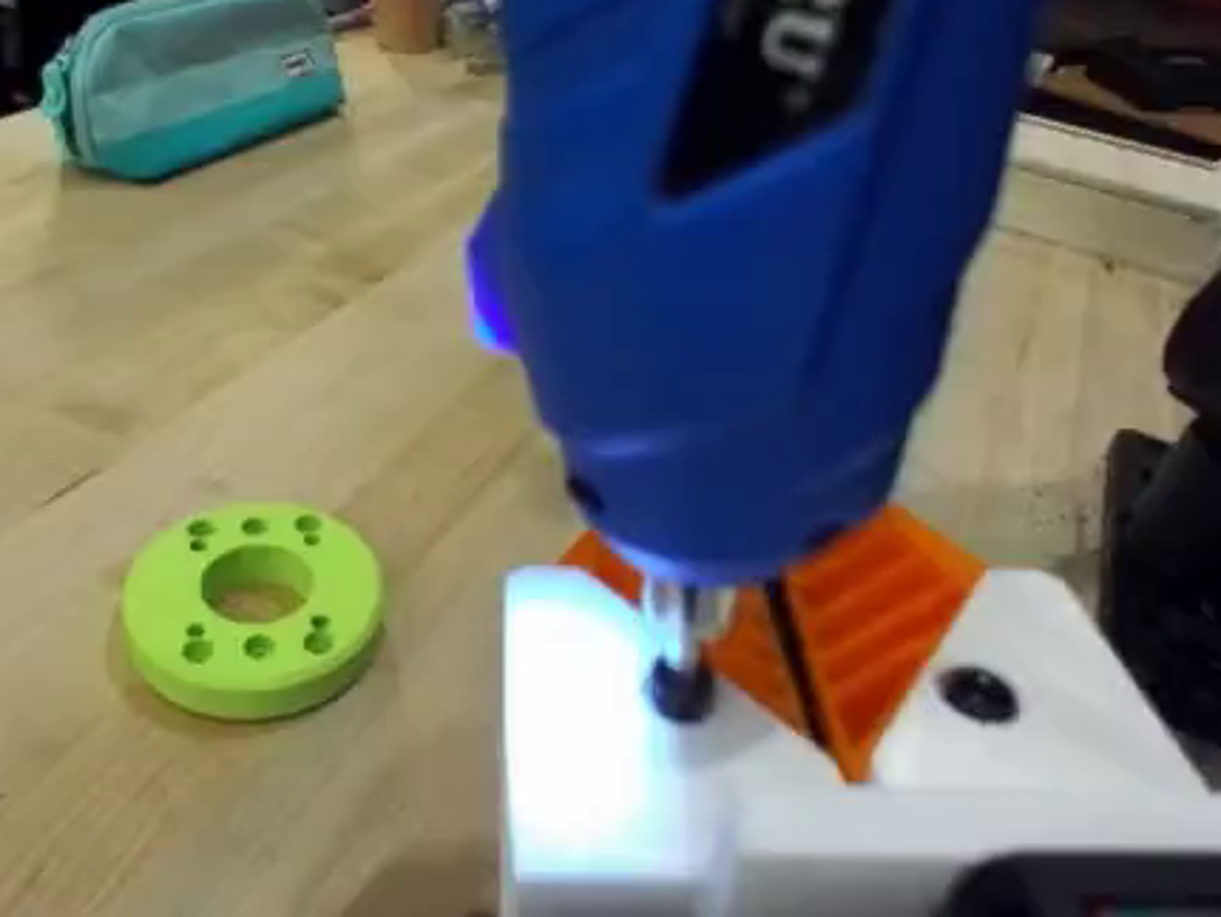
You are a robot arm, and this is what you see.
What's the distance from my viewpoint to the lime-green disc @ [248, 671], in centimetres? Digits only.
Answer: 32.2
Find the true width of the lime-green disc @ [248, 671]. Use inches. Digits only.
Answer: 3.3
